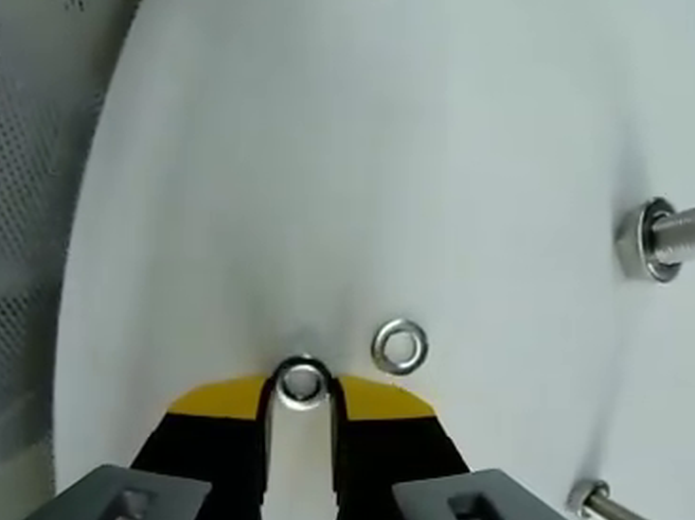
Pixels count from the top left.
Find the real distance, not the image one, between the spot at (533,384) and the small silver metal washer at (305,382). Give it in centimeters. approximately 8.5 cm
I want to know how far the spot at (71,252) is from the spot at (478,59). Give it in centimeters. approximately 17.9 cm
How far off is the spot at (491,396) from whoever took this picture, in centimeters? approximately 13.5 cm
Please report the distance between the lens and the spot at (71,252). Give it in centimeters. approximately 12.4 cm
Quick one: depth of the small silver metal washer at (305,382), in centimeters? approximately 12.7 cm
